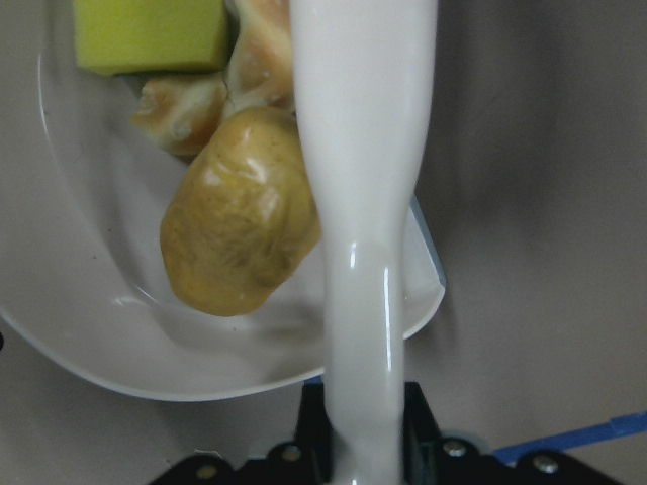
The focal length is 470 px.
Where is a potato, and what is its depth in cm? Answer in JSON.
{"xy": [239, 227], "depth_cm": 15.4}
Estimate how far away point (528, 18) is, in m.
0.199
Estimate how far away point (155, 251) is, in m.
0.223
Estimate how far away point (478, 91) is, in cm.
20.8
